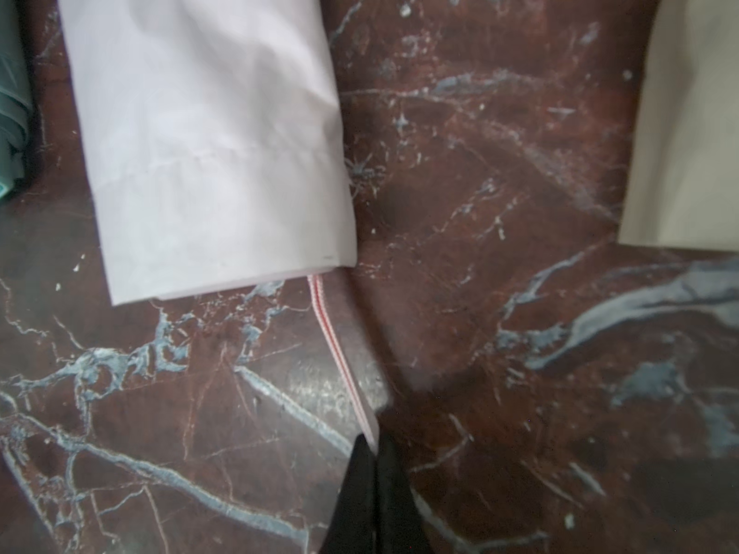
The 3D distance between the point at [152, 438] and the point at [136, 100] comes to 12.0 cm.
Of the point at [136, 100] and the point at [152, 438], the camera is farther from the point at [152, 438].
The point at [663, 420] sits 7.7 cm from the camera.
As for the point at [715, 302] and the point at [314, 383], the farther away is the point at [314, 383].
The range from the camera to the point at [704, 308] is 7.4 cm.
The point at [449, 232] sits 9.1 cm from the camera.
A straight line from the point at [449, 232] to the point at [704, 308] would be 6.2 cm long.
